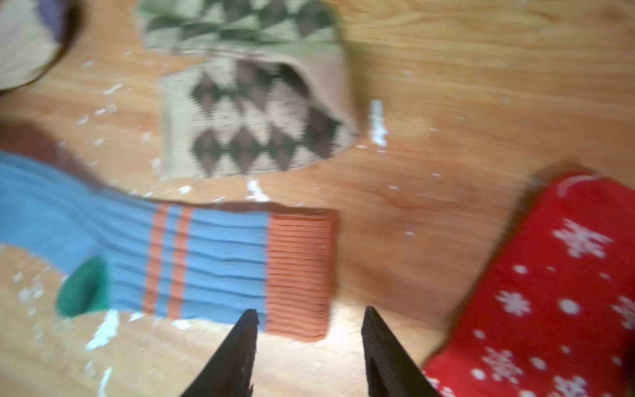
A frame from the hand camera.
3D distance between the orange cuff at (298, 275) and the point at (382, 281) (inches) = 2.0
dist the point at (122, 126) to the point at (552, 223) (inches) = 11.3
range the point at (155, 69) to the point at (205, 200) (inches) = 4.1
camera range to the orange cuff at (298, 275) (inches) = 5.7
